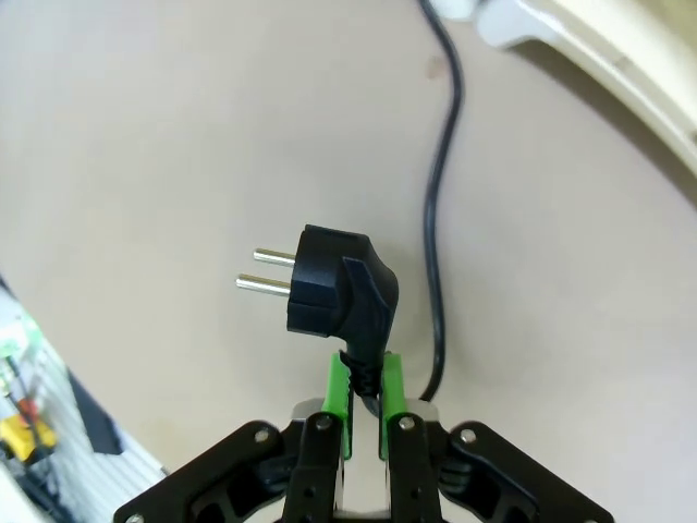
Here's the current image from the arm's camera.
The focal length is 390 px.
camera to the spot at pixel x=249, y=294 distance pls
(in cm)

About 24.8cm.

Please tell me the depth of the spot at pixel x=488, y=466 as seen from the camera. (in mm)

It's roughly 84mm from the lens.

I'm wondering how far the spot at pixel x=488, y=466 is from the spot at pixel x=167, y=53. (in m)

Around 0.322m, point to point.

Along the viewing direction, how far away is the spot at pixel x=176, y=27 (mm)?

246mm from the camera.

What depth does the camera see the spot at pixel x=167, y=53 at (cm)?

About 24.9cm from the camera.

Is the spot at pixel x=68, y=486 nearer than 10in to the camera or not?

No

